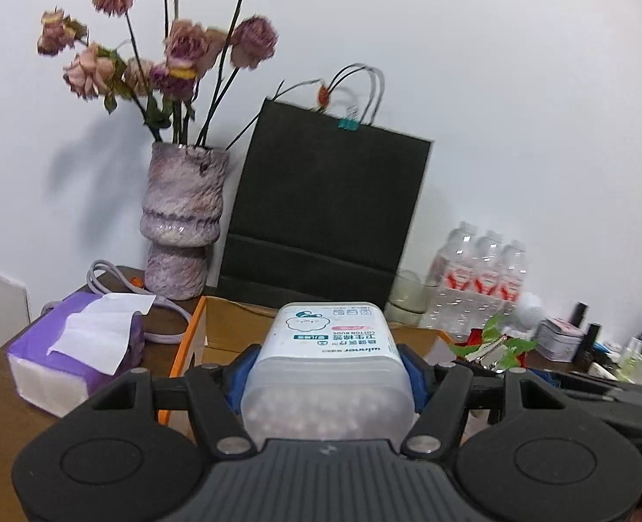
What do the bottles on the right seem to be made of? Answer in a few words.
Clear plastic
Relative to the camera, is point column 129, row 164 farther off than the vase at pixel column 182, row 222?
yes
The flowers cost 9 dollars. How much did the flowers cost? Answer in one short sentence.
The flowers cost 9 dollars.
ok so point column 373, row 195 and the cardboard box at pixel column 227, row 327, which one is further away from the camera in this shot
Point column 373, row 195, it's more distant.
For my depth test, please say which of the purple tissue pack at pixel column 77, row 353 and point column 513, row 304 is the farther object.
Point column 513, row 304 sits farther back.
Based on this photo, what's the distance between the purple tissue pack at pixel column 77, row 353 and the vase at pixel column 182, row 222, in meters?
0.272 m or so.
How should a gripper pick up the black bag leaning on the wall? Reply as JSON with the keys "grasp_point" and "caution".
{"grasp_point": "the looped handles at the top", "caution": "lift slowly and keep clear of the flowers beside it"}
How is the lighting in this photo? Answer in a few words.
Soft, fairly even indoor light
